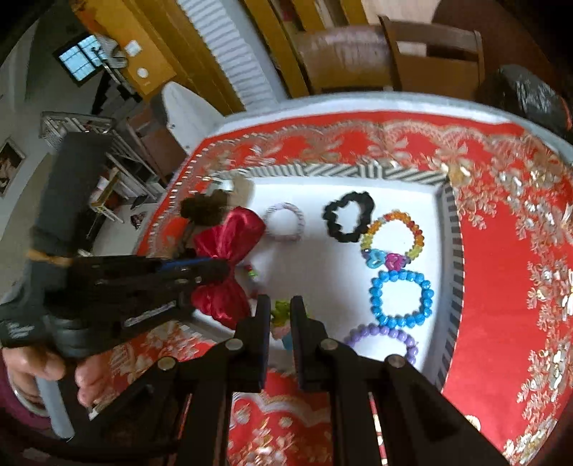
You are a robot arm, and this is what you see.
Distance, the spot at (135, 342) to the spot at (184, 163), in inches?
around 16.4 inches
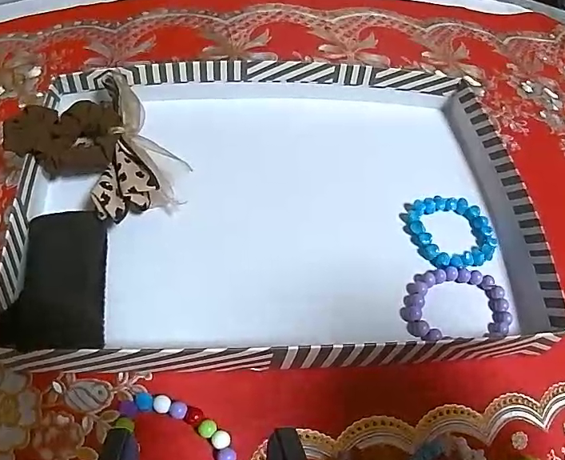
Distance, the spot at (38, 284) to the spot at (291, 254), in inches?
around 5.9 inches
